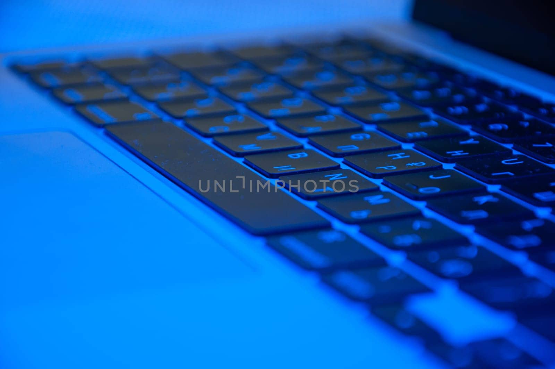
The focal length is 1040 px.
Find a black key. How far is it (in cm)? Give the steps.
Location: (213, 169)
Opposite edges: (110, 126), (325, 226)
Span in the image = sqrt((325 - 110)^2 + (226 - 126)^2) = 237 px
Actual span: about 5.5 cm
Depth = focal length * actual span / span in the image = 1040 * 5.5 / 237 = 24.1 cm
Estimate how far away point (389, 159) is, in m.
0.253
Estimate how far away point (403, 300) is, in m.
0.195
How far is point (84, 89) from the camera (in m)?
0.299
